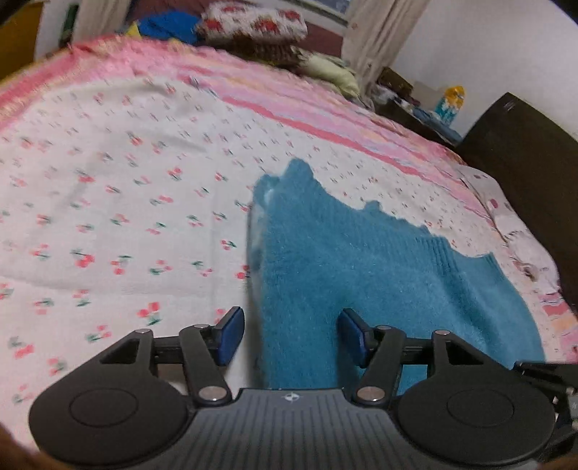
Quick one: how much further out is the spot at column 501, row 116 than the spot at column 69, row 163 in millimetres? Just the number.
904
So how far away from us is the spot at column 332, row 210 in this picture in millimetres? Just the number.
225
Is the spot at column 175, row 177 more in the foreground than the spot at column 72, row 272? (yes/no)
No.
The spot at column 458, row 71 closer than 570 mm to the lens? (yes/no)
No.
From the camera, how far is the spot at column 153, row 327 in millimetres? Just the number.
138
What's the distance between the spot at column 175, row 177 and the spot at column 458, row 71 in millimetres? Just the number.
2219
